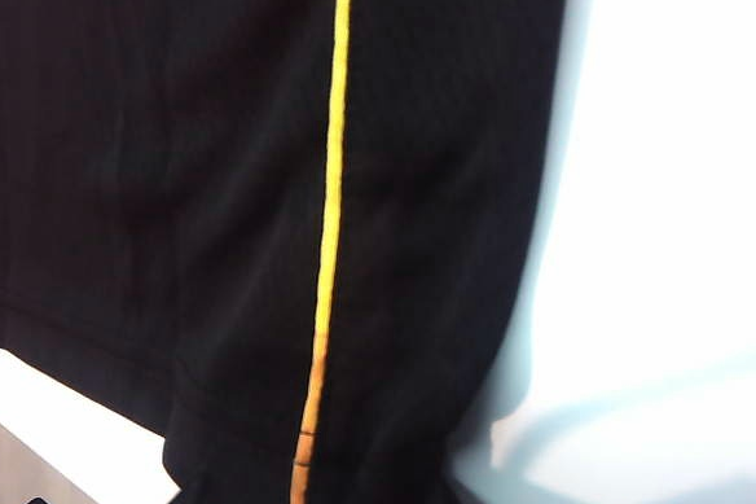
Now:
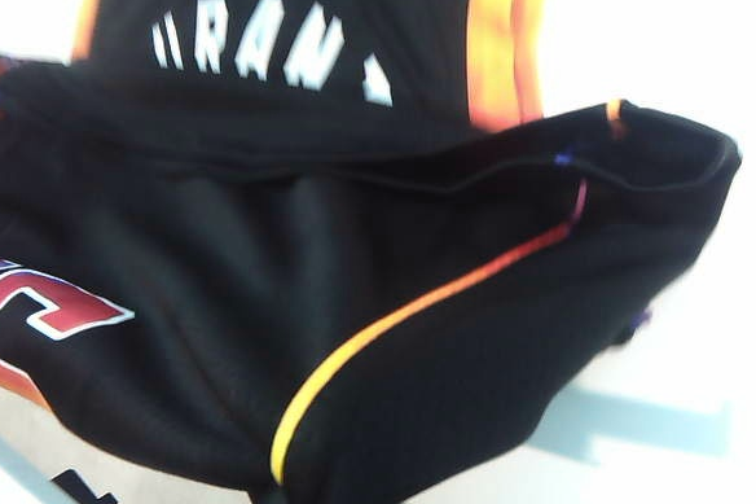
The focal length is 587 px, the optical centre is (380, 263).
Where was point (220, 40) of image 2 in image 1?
out of view
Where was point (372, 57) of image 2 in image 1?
out of view
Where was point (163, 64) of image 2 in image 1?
out of view
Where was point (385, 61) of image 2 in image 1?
out of view
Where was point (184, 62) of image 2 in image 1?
out of view
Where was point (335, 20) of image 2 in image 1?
out of view
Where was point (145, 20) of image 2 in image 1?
out of view
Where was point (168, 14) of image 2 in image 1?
out of view
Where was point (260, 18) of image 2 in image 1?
out of view
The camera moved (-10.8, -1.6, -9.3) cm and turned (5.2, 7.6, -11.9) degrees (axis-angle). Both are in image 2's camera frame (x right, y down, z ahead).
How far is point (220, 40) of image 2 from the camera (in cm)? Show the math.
Same point in image 1: out of view, so can't triangulate
Depth by eye ≈ 32.0 cm
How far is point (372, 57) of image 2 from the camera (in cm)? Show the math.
Same point in image 1: out of view, so can't triangulate
Depth by eye ≈ 27.6 cm
